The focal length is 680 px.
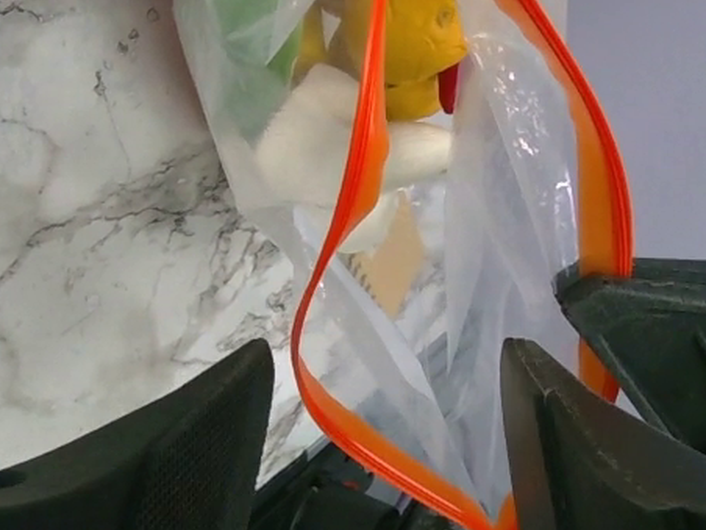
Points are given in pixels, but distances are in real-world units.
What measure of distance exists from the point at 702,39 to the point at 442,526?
43.1 cm

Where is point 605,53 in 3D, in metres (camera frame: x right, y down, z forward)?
(0.220, -0.183, 0.568)

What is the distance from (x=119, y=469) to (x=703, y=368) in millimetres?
149

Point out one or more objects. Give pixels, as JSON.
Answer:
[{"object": "bag", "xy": [500, 194]}]

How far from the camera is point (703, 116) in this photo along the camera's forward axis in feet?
1.775

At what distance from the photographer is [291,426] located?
43.9 cm

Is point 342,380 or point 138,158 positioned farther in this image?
point 342,380

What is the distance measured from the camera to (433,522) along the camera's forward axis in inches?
16.02

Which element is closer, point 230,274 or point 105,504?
point 105,504

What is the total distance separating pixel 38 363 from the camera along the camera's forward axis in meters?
0.264

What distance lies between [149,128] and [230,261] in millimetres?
87

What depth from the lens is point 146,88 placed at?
27.4 cm

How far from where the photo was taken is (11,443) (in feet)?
0.864

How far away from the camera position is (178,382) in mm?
335

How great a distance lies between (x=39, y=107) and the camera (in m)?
0.238

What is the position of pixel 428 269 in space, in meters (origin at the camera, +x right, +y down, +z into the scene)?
(0.066, 0.004, 0.573)

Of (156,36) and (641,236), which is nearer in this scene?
(156,36)

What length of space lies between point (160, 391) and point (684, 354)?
0.240m
